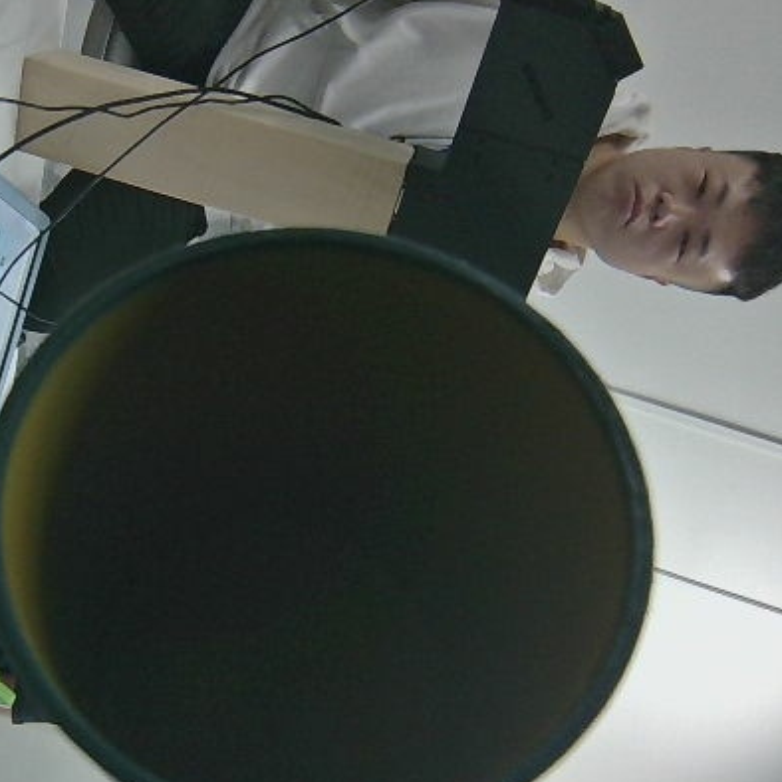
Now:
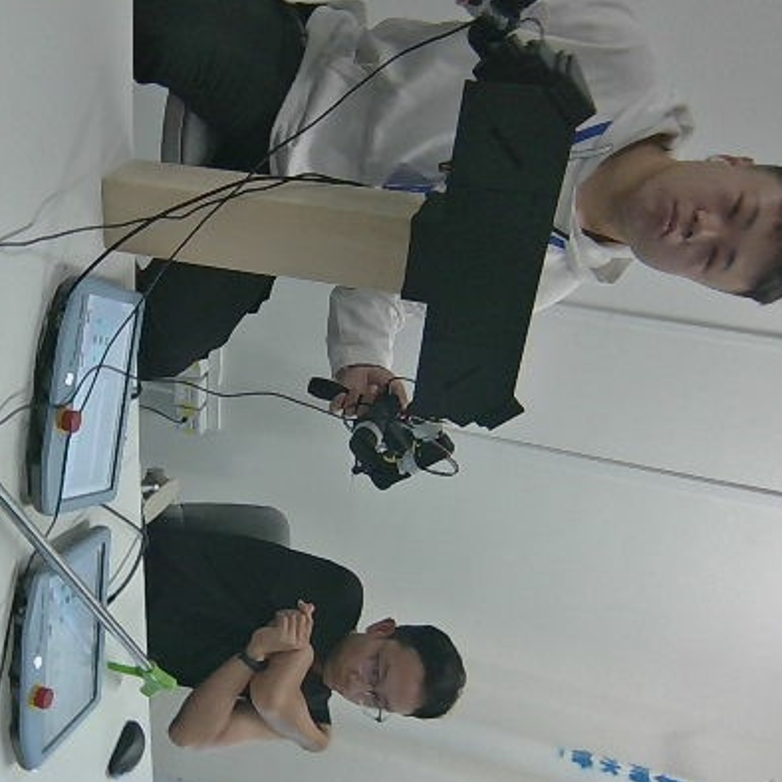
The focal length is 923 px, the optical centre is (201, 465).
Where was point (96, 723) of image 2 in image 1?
out of view
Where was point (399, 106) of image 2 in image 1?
[355, 65]
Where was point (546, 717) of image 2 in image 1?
hidden
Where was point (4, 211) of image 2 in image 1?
out of view
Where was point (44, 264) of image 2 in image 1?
out of view
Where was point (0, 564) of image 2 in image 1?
out of view
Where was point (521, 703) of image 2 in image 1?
hidden
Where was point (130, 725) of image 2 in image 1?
out of view
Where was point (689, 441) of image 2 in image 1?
hidden
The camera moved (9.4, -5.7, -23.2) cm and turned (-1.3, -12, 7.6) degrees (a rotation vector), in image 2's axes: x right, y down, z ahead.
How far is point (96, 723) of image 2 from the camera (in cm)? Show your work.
In image 1: out of view, so can't triangulate
Depth by eye ~ 153.3 cm
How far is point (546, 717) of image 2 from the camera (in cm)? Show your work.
In image 1: hidden, so can't triangulate
Depth by eye ~ 296.5 cm
